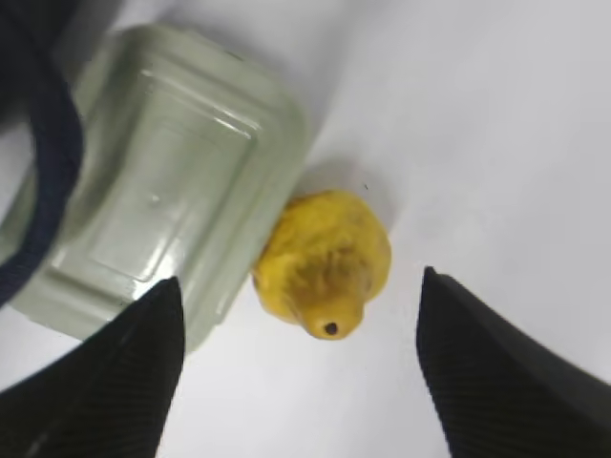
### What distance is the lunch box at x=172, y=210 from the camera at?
0.206 meters

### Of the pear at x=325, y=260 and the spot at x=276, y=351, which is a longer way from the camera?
the spot at x=276, y=351

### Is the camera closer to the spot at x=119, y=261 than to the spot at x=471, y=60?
yes

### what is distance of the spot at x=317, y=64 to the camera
0.265 meters

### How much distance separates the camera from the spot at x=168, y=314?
0.106 meters

